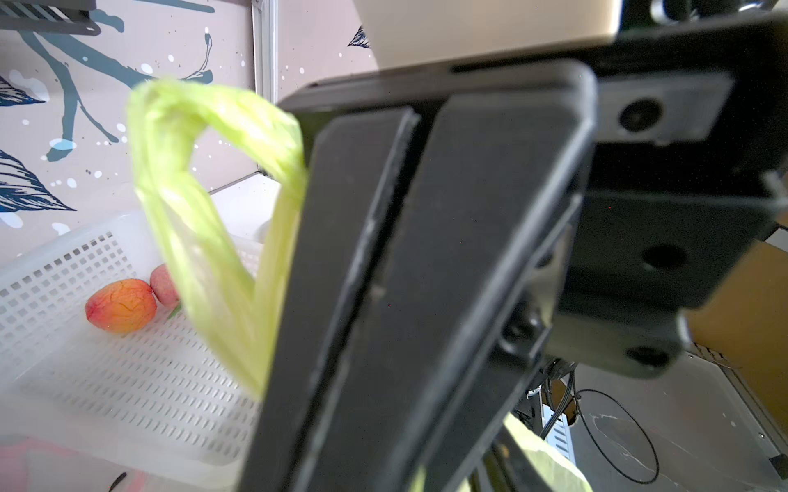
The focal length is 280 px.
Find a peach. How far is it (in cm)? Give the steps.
Pixel: (121, 308)
Opposite edges: (113, 283), (128, 332)
Size in the image = √((128 − 113)² + (332 − 283)²) = 51 px
Physical size ≈ 6.3 cm
Distance = focal length × physical size ÷ size in the image = 280 × 6.3 ÷ 51 = 34.6 cm
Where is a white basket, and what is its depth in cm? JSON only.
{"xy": [135, 398], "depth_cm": 32.8}
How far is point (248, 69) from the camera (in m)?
0.715
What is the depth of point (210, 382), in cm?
36.1
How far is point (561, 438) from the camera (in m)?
0.420
